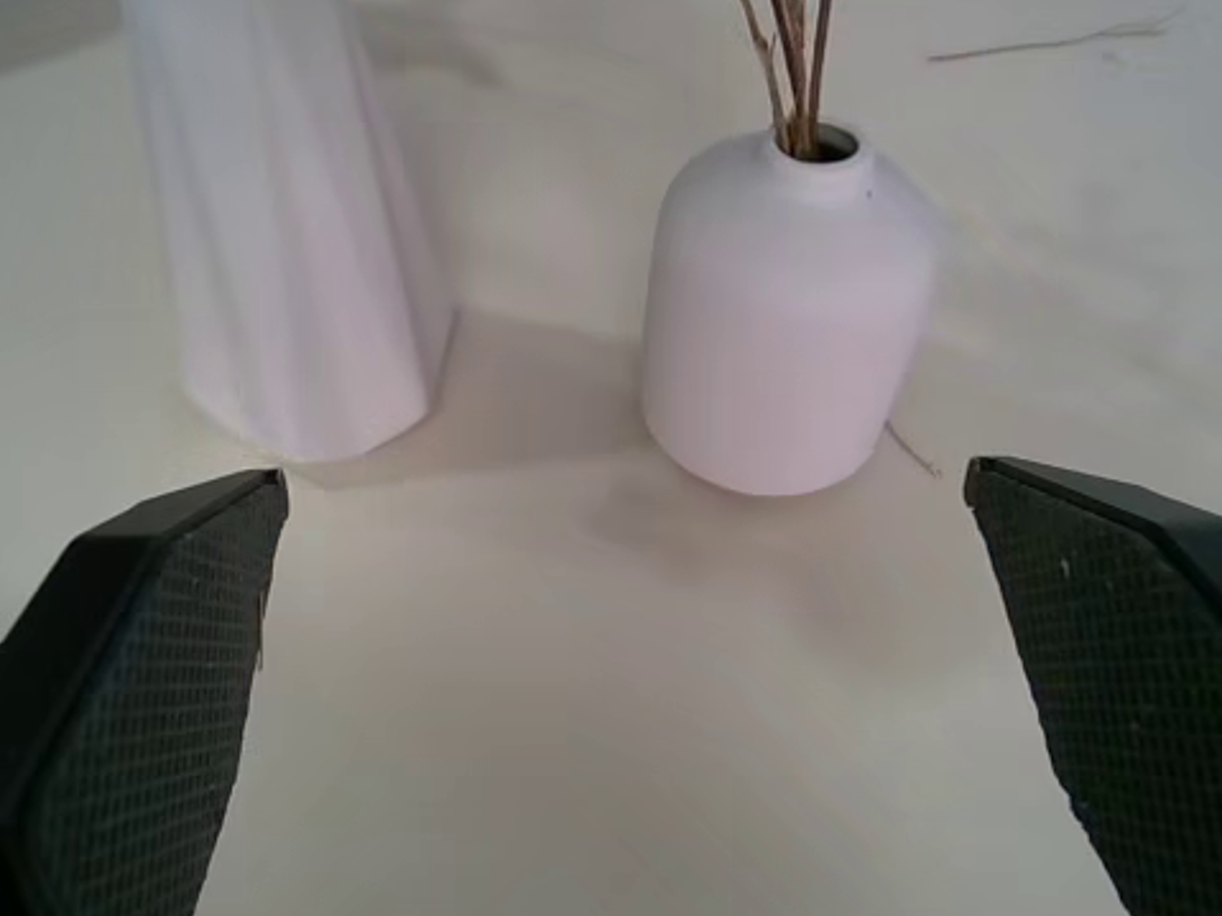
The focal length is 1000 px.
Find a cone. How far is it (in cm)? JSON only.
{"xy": [276, 202], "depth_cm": 22.1}
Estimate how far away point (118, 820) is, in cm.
6.4
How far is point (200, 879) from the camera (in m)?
0.079
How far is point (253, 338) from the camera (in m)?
0.246
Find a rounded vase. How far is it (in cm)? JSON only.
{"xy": [789, 304], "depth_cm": 22.0}
